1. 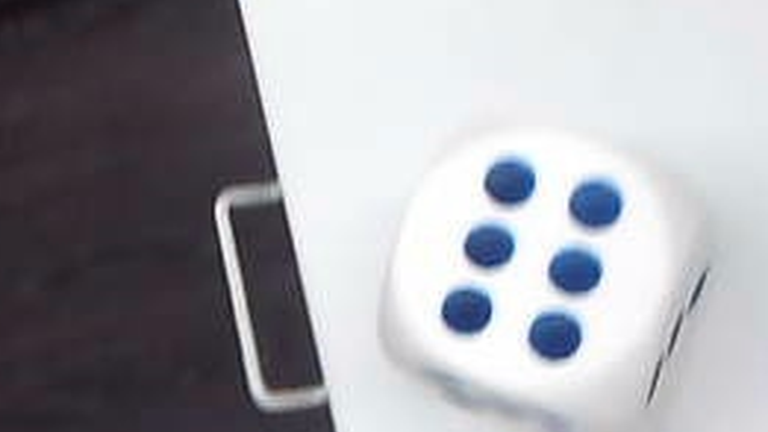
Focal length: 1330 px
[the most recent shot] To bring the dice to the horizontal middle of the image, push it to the left.
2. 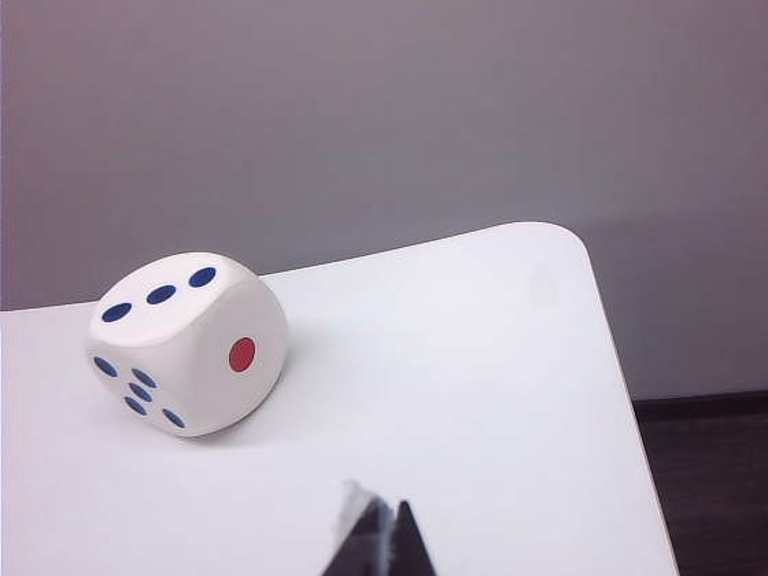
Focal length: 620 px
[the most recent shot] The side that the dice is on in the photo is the left.
